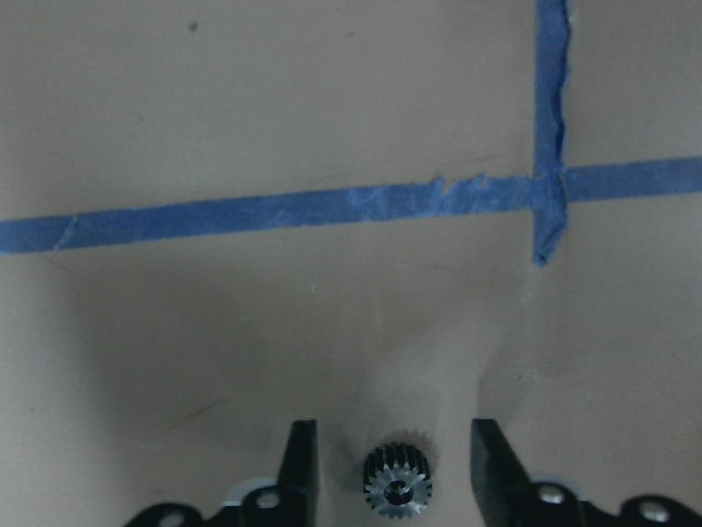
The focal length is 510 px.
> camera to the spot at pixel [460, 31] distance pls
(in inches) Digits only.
5.2
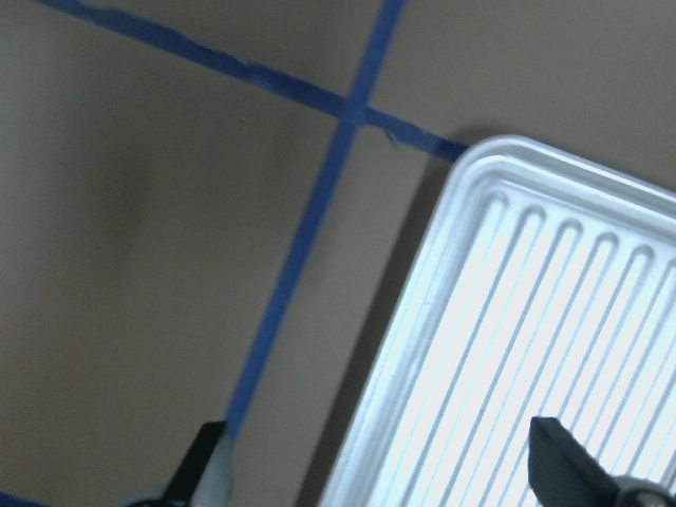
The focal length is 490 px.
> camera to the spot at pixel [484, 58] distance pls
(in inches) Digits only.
9.0
